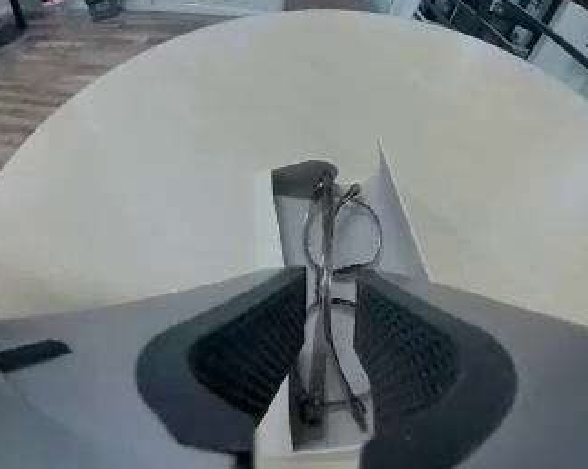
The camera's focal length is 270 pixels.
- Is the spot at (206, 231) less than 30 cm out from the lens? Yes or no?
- yes
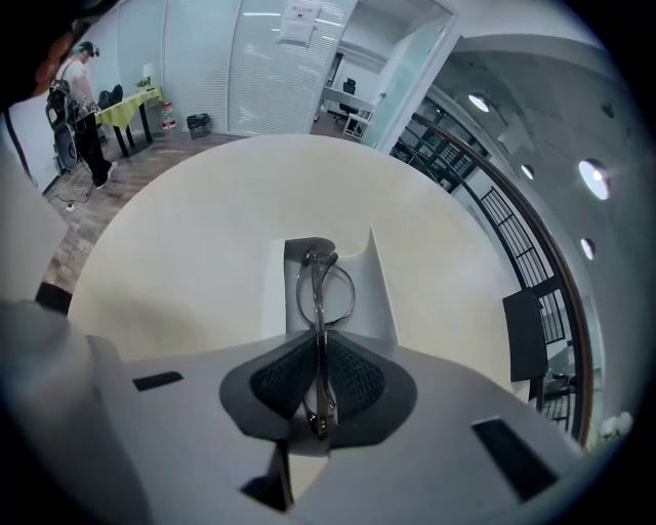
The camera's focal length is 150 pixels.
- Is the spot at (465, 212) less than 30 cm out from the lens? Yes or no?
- no
